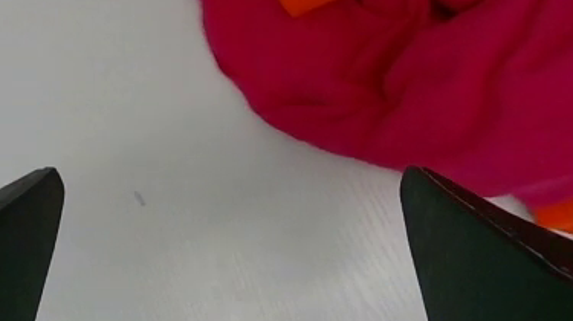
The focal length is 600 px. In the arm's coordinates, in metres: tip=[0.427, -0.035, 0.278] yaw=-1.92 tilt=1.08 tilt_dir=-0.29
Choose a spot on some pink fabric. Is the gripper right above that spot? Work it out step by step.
Pink fabric: pixel (505, 63)
Spot straight below the gripper: (276, 215)
Gap right in the image: about 0.128 m
Gap up in the image: about 0.076 m
Image right, in the arm's axes = (cos(yaw), sin(yaw)) = (cos(-1.92), sin(-1.92)) = (-0.342, -0.940)
Image up, in the arm's axes = (-sin(yaw), cos(yaw)) = (0.940, -0.342)
Move = gap right * image right + gap up * image up = 0.128 * (-0.342, -0.940) + 0.076 * (0.940, -0.342) = (0.028, -0.146) m
New position = tip + move = (0.427, -0.035) + (0.028, -0.146) = (0.455, -0.181) m
Length of the move = sqrt(0.028^2 + (-0.146)^2) = 0.149 m
Lined up (within 0.02 m)? 0.149 >= 0.02, so no
